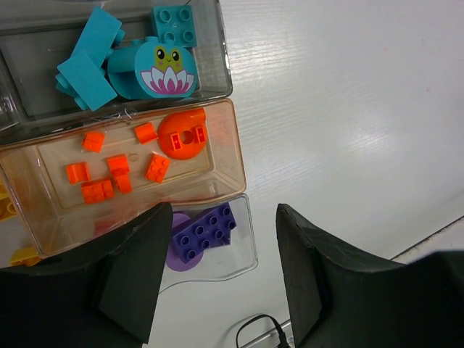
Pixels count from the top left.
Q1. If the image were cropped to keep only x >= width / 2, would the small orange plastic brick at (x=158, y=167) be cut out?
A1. yes

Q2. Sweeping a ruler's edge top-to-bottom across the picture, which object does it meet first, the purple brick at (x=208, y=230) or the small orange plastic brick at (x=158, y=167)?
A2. the small orange plastic brick

